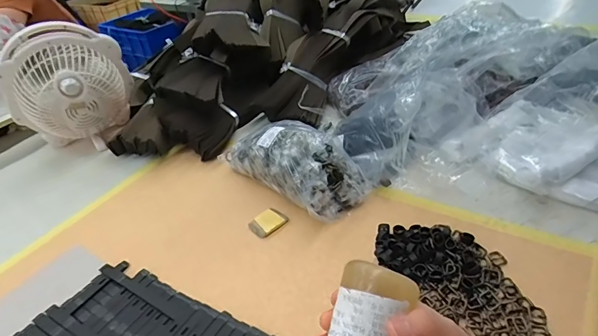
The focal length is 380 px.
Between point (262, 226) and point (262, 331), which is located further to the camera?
point (262, 226)

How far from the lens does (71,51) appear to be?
81.1 centimetres

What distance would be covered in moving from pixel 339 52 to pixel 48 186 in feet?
2.526

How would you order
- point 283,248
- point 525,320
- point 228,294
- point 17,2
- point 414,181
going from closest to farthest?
point 525,320 < point 228,294 < point 283,248 < point 414,181 < point 17,2

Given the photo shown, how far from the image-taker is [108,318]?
51.9 centimetres

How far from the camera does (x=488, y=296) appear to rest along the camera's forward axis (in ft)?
1.566

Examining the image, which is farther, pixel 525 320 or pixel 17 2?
pixel 17 2

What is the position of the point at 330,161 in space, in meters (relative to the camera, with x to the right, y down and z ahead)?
(0.055, -0.011, 0.661)

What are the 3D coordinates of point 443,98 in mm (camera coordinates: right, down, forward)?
(271, -131, 707)

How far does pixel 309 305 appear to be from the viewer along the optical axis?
500 millimetres

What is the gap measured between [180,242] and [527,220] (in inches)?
21.84

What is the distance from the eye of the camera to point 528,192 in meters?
0.604

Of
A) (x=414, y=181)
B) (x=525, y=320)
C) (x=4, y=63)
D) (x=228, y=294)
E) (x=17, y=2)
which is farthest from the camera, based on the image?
(x=17, y=2)

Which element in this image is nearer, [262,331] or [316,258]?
[262,331]

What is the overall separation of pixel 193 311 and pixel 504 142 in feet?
1.927

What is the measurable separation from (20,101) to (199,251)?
21.55 inches

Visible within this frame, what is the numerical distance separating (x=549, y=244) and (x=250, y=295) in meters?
0.430

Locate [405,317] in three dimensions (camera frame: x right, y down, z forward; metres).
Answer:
(0.084, 0.117, 0.294)

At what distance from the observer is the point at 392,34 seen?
1122 mm

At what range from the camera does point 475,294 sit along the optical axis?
0.479 meters

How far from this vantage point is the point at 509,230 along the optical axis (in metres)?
0.556

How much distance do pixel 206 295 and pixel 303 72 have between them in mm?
604

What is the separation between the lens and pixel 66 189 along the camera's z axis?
81.0 centimetres
